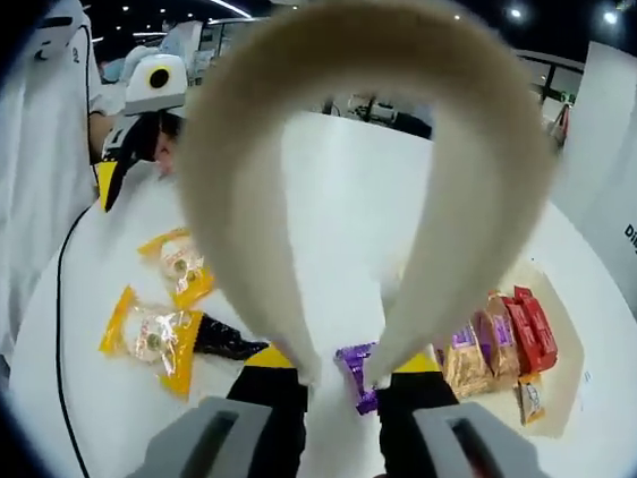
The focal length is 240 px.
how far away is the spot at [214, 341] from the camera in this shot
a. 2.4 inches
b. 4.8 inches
b.
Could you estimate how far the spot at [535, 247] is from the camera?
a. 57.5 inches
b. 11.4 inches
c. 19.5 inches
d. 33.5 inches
b.
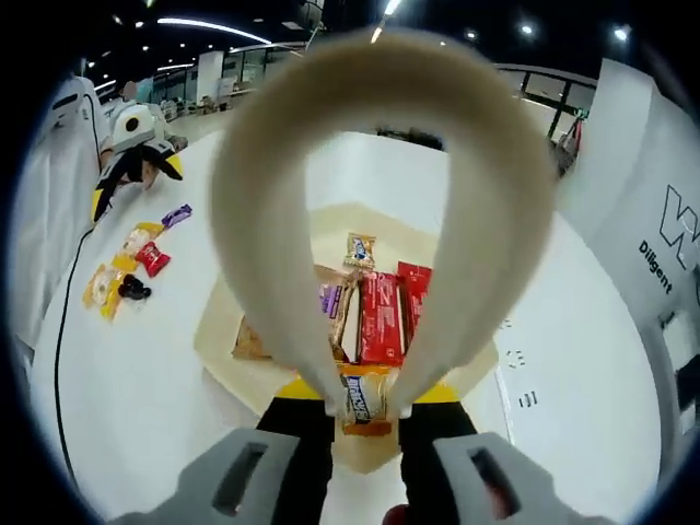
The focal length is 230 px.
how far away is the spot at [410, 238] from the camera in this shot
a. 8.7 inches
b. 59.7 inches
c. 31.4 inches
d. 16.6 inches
a.
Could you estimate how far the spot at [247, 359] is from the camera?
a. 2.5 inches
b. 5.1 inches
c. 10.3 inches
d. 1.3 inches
b.
